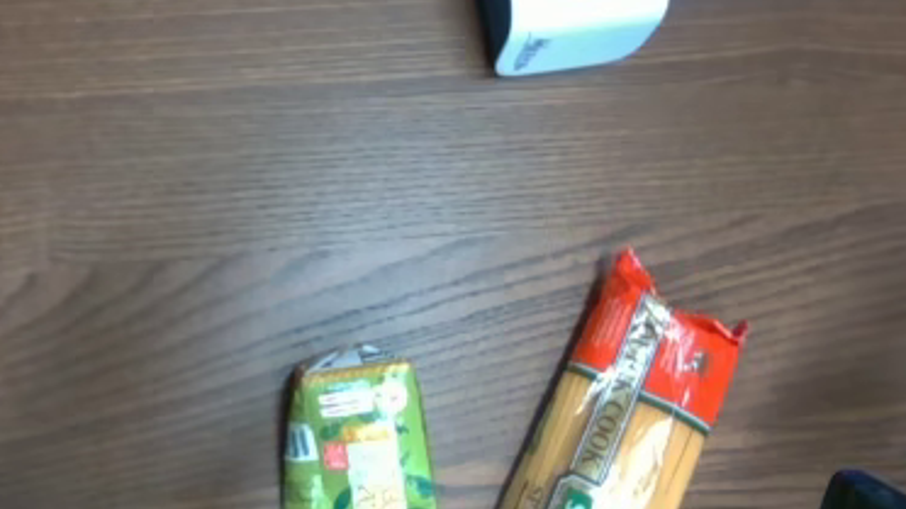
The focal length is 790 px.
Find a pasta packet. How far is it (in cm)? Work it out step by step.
Pixel: (356, 451)
Endpoints: (286, 507), (434, 496)
Size in the image = sqrt((434 - 286)^2 + (507 - 496)^2) = 148 px
Real size ≈ 7.2 cm
Distance = focal length * real size / size in the image = 790 * 7.2 / 148 = 38.4 cm
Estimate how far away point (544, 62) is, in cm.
43.9
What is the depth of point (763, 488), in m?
0.445
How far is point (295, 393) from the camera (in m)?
0.383
